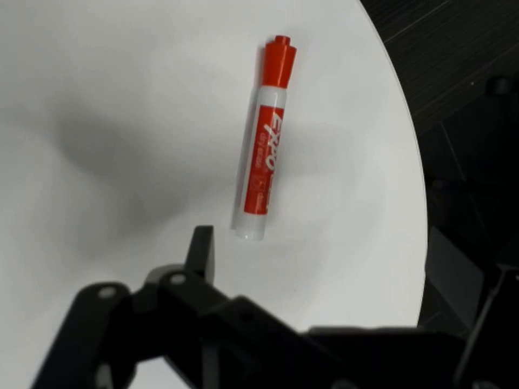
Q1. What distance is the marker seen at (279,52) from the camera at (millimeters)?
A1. 222 millimeters.

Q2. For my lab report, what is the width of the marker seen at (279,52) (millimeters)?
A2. 16 millimeters.

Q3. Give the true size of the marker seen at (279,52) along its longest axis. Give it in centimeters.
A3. 12 centimeters.

